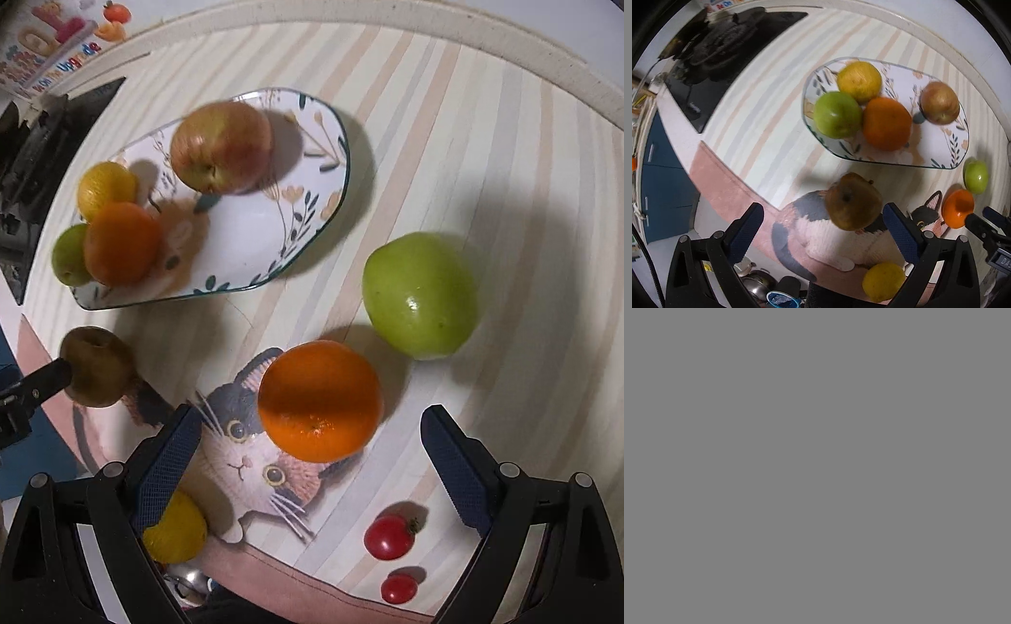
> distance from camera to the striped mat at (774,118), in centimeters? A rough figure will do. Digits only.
21
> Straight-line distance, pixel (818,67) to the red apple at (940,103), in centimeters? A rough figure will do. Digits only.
20
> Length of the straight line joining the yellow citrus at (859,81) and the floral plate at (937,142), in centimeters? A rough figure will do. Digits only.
15
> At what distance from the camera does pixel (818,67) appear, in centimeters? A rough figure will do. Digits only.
21
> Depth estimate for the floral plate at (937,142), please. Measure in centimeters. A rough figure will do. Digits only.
17
